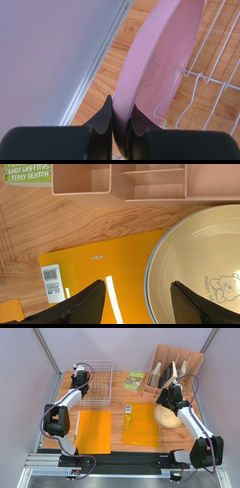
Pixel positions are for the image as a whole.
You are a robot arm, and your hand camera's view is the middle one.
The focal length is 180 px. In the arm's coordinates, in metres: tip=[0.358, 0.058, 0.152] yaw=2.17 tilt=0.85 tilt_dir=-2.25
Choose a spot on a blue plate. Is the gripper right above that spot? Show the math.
Blue plate: pixel (146, 289)
Where the gripper would land: (160, 270)
Offset right in the image ≈ -0.018 m
Offset up in the image ≈ -0.026 m
Image right, in the arm's axes = (cos(yaw), sin(yaw)) = (cos(2.17), sin(2.17)) = (-0.564, 0.826)
Image up, in the arm's axes = (-sin(yaw), cos(yaw)) = (-0.826, -0.564)
Move = offset right × image right + offset up × image up = -0.018 × (-0.564, 0.826) + (-0.026) × (-0.826, -0.564) = (0.032, 0.000) m
Goal = tip + move = (0.358, 0.058) + (0.032, 0.000) = (0.390, 0.058) m
Distance to move = √(0.032² + 0.000²) = 0.032 m
Lined up (within 0.02 m)? 0.032 ≥ 0.02, so no
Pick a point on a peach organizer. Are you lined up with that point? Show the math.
Peach organizer: pixel (162, 184)
Where the gripper would land: (160, 270)
Offset right in the image ≈ -0.002 m
Offset up in the image ≈ 0.121 m
Image right, in the arm's axes = (cos(yaw), sin(yaw)) = (cos(2.17), sin(2.17)) = (-0.564, 0.826)
Image up, in the arm's axes = (-sin(yaw), cos(yaw)) = (-0.826, -0.564)
Move = offset right × image right + offset up × image up = -0.002 × (-0.564, 0.826) + 0.121 × (-0.826, -0.564) = (-0.099, -0.070) m
Goal = tip + move = (0.358, 0.058) + (-0.099, -0.070) = (0.259, -0.012) m
Distance to move = √((-0.099)² + (-0.070)²) = 0.121 m
Lined up (within 0.02 m)? 0.121 ≥ 0.02, so no
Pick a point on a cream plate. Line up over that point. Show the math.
Cream plate: pixel (232, 268)
Where the gripper would land: (160, 270)
Offset right in the image ≈ 0.090 m
Offset up in the image ≈ 0.005 m
Image right, in the arm's axes = (cos(yaw), sin(yaw)) = (cos(2.17), sin(2.17)) = (-0.564, 0.826)
Image up, in the arm's axes = (-sin(yaw), cos(yaw)) = (-0.826, -0.564)
Move = offset right × image right + offset up × image up = 0.090 × (-0.564, 0.826) + 0.005 × (-0.826, -0.564) = (-0.055, 0.072) m
Goal = tip + move = (0.358, 0.058) + (-0.055, 0.072) = (0.303, 0.130) m
Distance to move = √((-0.055)² + 0.072²) = 0.091 m
Already lined up (within 0.02 m)? 0.091 ≥ 0.02, so no
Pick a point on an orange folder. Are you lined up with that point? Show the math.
Orange folder: pixel (87, 268)
Where the gripper would land: (160, 270)
Offset right in the image ≈ -0.135 m
Offset up in the image ≈ -0.002 m
Image right, in the arm's axes = (cos(yaw), sin(yaw)) = (cos(2.17), sin(2.17)) = (-0.564, 0.826)
Image up, in the arm's axes = (-sin(yaw), cos(yaw)) = (-0.826, -0.564)
Move = offset right × image right + offset up × image up = -0.135 × (-0.564, 0.826) + (-0.002) × (-0.826, -0.564) = (0.078, -0.110) m
Goal = tip + move = (0.358, 0.058) + (0.078, -0.110) = (0.436, -0.052) m
Distance to move = √(0.078² + (-0.110)²) = 0.135 m
Lined up (within 0.02 m)? 0.135 ≥ 0.02, so no
